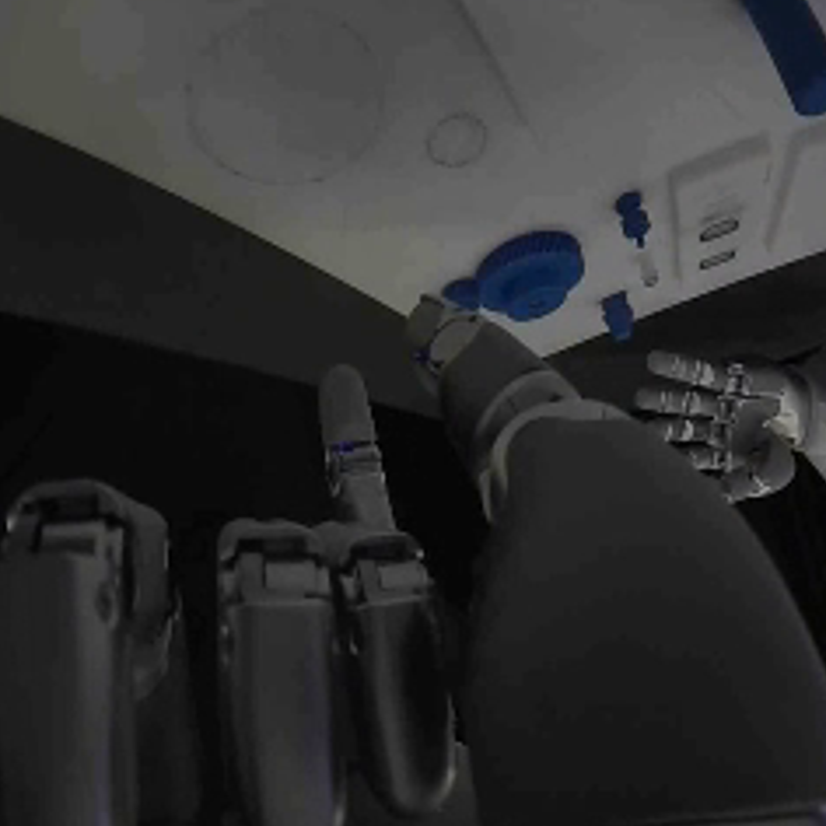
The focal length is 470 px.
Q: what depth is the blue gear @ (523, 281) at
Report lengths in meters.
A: The blue gear @ (523, 281) lies at roughly 0.244 m from the camera.
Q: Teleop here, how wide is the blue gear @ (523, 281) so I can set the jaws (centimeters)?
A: Side to side, the width of the blue gear @ (523, 281) is about 5.7 cm.
